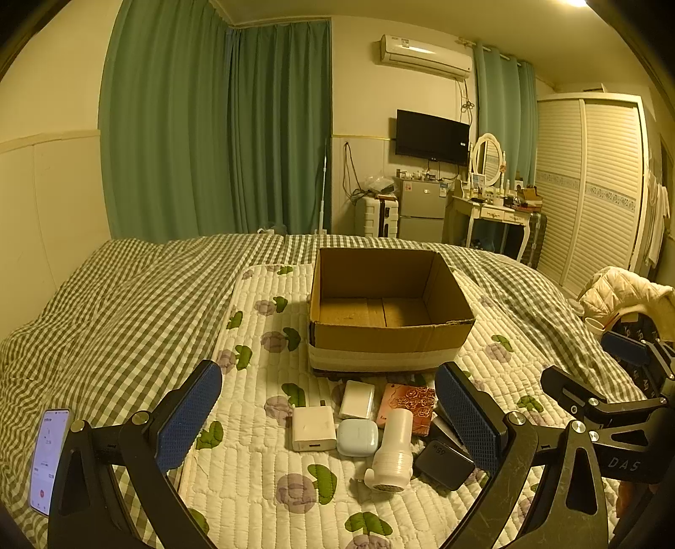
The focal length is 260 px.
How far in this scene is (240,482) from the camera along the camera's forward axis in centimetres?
20.8

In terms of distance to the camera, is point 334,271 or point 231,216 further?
point 231,216

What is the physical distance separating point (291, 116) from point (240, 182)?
0.756 m

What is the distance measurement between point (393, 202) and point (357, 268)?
1.593 meters

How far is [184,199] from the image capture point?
1.326 metres

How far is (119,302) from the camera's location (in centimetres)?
39.1

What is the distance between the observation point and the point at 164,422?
0.208ft

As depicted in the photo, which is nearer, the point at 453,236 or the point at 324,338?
the point at 324,338

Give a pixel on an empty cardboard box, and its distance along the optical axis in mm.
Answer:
[388, 338], 299 mm

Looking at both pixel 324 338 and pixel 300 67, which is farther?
pixel 300 67

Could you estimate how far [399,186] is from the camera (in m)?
1.879

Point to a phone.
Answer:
[47,458]

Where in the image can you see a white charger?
(313,428)

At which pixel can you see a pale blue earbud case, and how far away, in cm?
[357, 437], 25.8 cm

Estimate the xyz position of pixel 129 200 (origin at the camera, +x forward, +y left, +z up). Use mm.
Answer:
(886, 904, 406)

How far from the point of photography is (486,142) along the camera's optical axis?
184.3cm

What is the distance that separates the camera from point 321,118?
197.7cm

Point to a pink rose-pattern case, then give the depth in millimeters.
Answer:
(407, 401), 305 millimeters

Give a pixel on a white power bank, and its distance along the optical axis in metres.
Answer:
(357,399), 0.313 metres

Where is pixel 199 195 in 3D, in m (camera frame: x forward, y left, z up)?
(1.527, 0.864, 0.631)

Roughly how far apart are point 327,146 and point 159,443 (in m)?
2.407

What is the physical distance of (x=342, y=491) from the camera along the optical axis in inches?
8.28

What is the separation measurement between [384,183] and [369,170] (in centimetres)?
35.9
